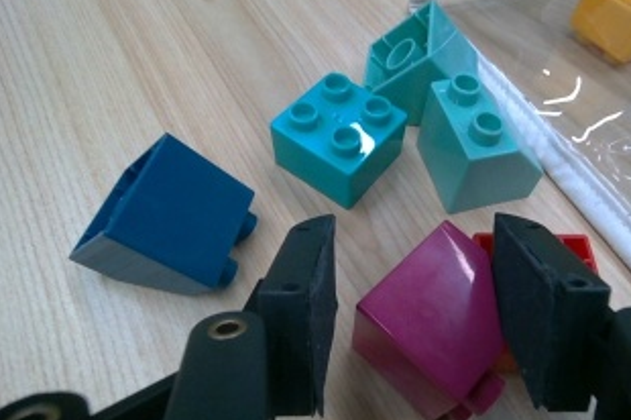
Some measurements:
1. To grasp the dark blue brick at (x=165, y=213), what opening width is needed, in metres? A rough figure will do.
About 0.04m across.
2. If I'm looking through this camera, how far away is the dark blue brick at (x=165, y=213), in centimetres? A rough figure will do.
The camera is 11cm from the dark blue brick at (x=165, y=213).
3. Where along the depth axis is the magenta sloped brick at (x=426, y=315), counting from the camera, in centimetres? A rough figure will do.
It's 9cm away.
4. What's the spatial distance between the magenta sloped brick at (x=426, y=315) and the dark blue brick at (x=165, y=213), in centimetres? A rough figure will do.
Estimated: 7cm.
